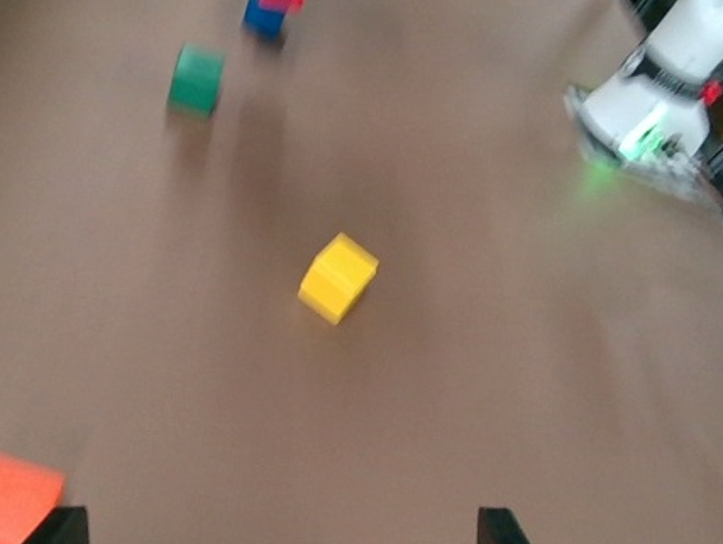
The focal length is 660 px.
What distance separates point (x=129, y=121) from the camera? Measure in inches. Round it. Roughly 28 inches from the viewpoint.
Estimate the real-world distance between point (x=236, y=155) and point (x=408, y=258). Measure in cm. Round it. Approximately 23 centimeters.
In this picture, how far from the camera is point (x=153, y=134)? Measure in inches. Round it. Estimated at 28 inches.
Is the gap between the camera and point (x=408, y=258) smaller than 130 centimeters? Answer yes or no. Yes.
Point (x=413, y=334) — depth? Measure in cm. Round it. Looks like 69 centimeters.
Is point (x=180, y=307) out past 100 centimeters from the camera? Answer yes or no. No.
